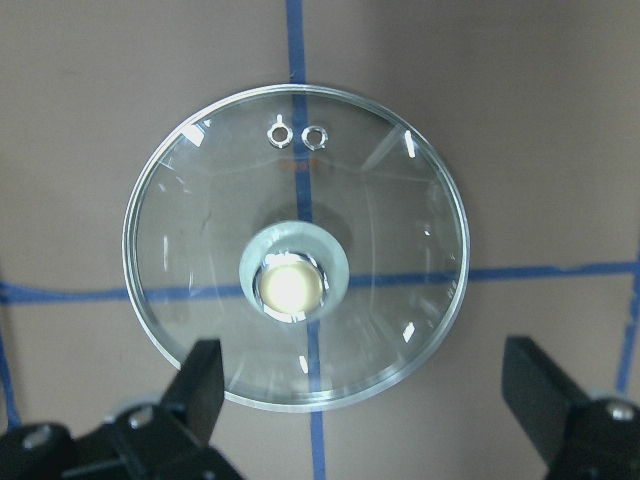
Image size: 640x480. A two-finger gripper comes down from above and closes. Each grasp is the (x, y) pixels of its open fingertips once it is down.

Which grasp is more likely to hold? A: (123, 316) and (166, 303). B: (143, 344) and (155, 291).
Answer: A

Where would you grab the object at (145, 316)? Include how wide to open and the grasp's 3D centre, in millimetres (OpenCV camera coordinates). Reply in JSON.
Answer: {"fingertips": [[126, 319], [165, 303]], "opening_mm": 29, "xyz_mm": [-121, 49, 311]}

